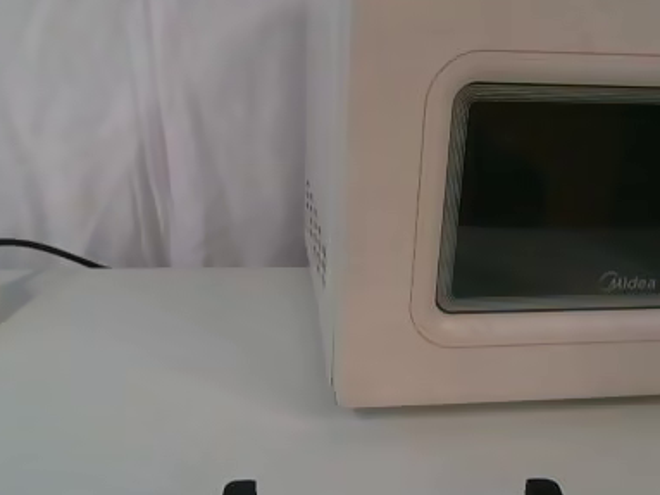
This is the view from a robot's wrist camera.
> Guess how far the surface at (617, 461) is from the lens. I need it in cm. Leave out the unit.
37
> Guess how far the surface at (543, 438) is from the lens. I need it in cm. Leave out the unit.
39
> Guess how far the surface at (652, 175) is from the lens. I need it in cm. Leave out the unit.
37
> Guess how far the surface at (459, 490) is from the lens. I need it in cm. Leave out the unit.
35
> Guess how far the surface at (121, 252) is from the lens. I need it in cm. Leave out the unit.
69
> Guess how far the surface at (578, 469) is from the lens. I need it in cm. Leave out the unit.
36
